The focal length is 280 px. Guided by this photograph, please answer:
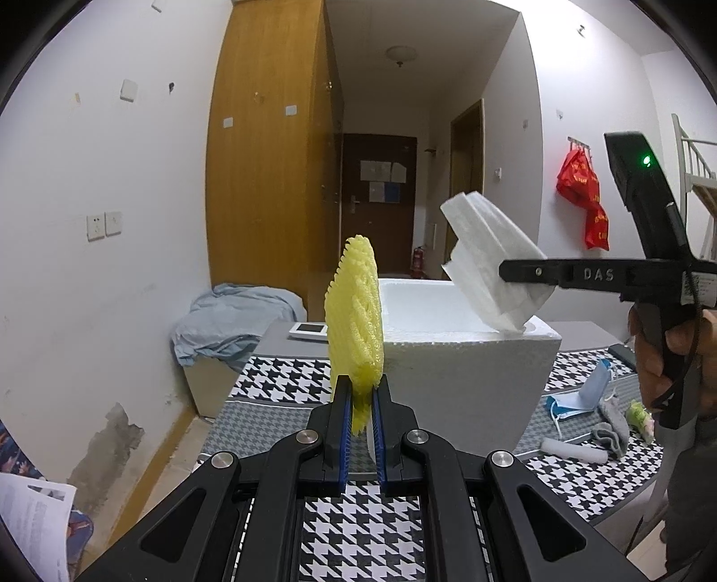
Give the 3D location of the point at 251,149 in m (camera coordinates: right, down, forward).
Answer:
(-0.577, -0.856, 1.190)

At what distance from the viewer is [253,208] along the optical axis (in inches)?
51.85

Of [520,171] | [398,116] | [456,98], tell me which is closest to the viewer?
[520,171]

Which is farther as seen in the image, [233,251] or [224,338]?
[233,251]

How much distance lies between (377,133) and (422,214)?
137.4cm

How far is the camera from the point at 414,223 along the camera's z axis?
380.8 cm

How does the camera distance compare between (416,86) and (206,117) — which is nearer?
(206,117)

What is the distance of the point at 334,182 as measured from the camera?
271.3 cm

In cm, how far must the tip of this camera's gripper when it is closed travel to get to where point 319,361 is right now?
34.5

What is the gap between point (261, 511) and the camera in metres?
0.050

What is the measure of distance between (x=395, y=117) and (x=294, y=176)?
9.751ft

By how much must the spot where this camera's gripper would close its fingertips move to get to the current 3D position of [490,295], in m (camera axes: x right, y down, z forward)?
(0.111, -0.049, 0.088)

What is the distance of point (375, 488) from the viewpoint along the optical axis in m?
0.238

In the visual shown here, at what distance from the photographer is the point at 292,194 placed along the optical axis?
1.295 meters

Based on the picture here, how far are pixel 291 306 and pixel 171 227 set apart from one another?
2.398 ft

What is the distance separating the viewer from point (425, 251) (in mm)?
3762

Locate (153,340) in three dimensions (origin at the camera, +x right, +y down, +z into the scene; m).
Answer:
(-0.882, 0.125, 0.926)

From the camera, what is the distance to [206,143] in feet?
3.789

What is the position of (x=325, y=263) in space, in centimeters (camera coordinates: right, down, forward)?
(-29.9, -41.0, 229.5)

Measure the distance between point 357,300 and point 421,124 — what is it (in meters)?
4.202

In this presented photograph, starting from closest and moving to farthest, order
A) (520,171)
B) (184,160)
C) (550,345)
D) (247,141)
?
(550,345) → (184,160) → (247,141) → (520,171)

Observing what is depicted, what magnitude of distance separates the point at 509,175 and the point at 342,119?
2.530 meters

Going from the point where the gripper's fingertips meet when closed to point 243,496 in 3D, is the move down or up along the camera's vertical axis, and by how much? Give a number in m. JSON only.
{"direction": "down", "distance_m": 0.020}

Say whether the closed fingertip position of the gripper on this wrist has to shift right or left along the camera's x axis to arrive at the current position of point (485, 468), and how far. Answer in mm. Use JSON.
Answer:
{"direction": "right", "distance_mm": 37}

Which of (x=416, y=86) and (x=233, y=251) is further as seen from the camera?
(x=416, y=86)

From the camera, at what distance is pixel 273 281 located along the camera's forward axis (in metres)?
1.472

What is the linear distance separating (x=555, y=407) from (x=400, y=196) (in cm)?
380.4
